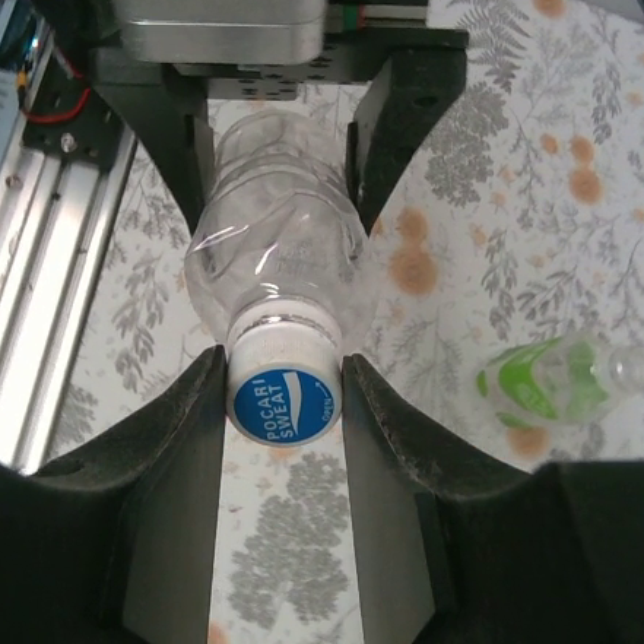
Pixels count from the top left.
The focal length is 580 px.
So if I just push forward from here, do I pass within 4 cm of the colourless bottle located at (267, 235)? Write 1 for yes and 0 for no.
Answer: 1
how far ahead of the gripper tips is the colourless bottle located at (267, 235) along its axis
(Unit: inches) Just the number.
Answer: 2.5
